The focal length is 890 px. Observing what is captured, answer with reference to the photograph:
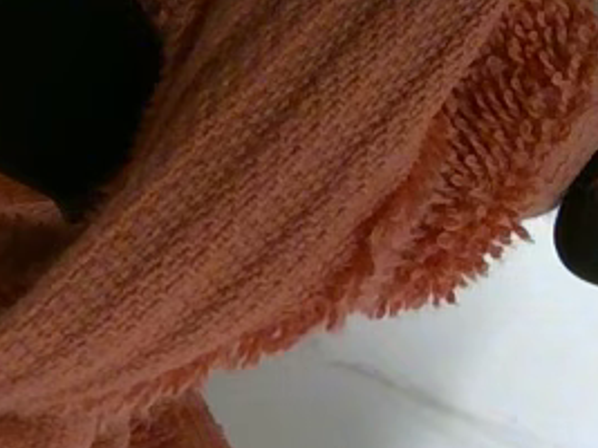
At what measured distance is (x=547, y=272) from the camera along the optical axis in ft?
0.936

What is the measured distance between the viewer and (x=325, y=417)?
0.660 feet

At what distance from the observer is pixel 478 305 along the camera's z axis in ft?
0.839

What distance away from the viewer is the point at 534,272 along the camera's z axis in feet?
0.923

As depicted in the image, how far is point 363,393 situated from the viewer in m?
0.212

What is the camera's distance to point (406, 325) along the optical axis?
9.24 inches
